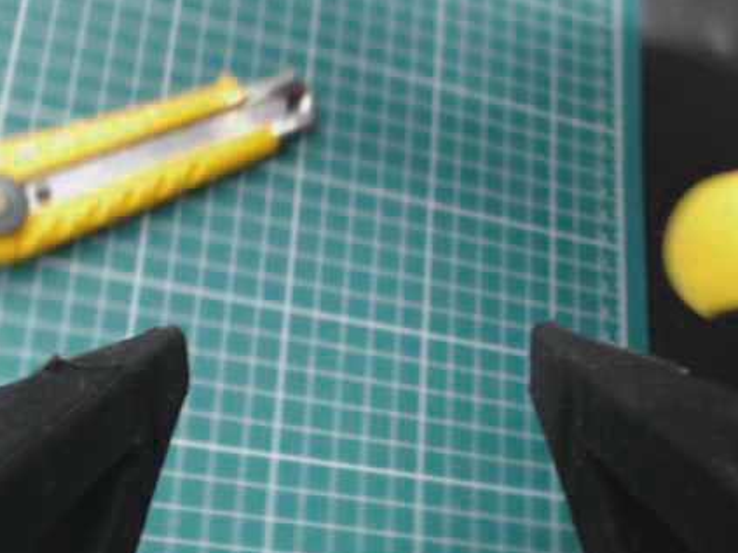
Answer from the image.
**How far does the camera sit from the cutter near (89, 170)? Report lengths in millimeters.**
Approximately 338 mm.

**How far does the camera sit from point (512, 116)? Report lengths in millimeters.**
Approximately 421 mm.

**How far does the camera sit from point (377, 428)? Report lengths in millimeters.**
Approximately 359 mm.

